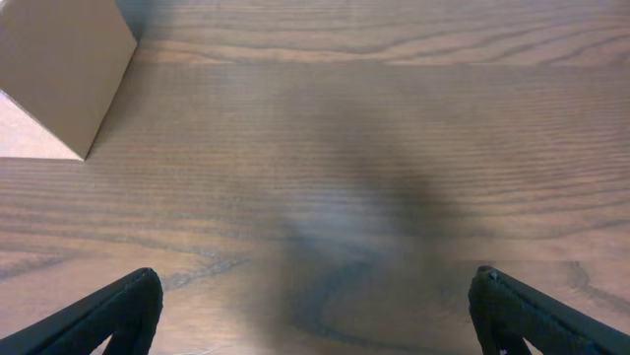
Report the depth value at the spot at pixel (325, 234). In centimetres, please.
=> 21.3
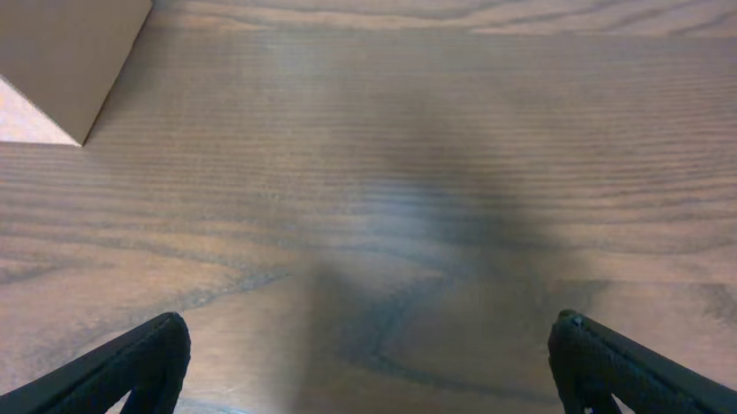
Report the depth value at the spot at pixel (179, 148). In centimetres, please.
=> 21.9
